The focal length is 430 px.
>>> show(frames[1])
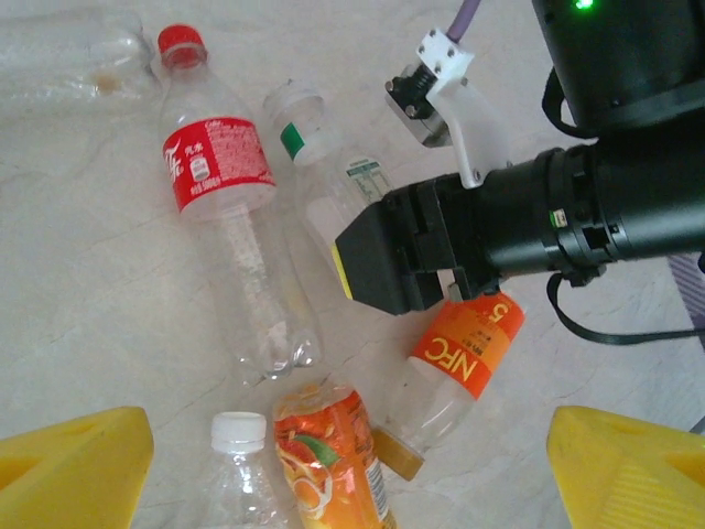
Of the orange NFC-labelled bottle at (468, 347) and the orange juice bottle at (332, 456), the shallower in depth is the orange juice bottle.
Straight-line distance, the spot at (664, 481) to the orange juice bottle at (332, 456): 21.2 cm.
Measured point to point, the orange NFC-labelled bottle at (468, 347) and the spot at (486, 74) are 29.6 cm apart.
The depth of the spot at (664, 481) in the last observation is 6.2 cm.
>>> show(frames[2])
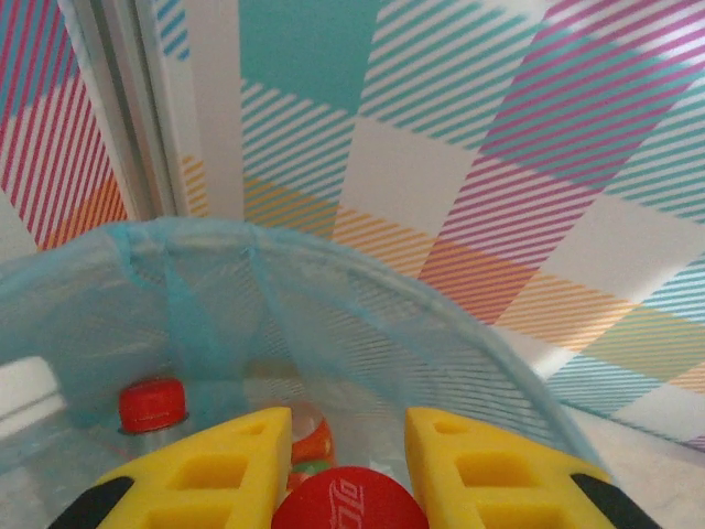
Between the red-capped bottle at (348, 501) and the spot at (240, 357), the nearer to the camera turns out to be the red-capped bottle at (348, 501).
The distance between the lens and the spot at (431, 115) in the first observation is 22.4 cm.
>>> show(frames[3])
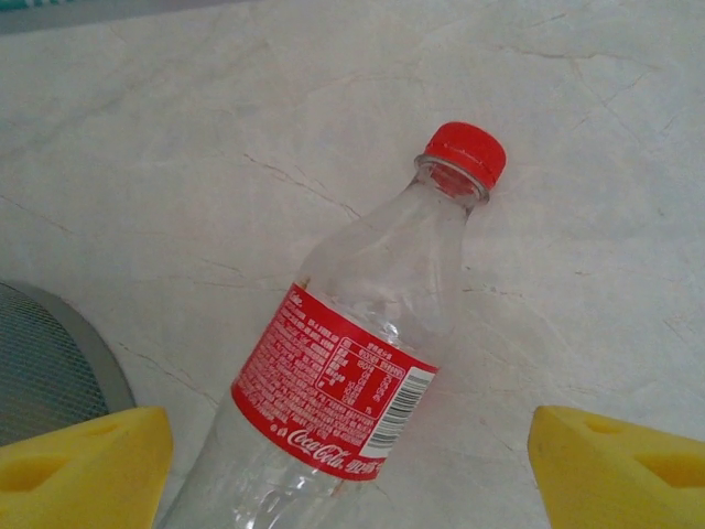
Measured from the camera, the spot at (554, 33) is 18.0 cm away.
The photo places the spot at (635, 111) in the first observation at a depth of 15.0 cm.
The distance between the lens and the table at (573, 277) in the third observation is 17.1 cm.
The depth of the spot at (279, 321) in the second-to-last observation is 19.5 cm.
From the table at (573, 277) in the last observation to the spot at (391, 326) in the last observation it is 8.4 cm.
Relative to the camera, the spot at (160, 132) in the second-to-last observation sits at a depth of 34.7 cm.
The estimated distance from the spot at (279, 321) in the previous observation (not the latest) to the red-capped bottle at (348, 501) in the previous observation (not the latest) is 13.2 cm.
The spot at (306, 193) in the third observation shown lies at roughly 20.3 cm from the camera.
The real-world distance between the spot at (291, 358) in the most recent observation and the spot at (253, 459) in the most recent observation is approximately 3.5 cm.
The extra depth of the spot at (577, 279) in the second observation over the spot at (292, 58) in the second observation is 7.0 cm.
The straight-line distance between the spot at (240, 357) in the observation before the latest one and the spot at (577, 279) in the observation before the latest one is 28.3 cm.
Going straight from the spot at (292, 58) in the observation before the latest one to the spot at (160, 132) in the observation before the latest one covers 13.4 cm.
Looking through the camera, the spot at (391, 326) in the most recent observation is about 13.9 cm away.
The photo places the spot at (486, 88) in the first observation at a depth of 43.9 cm.
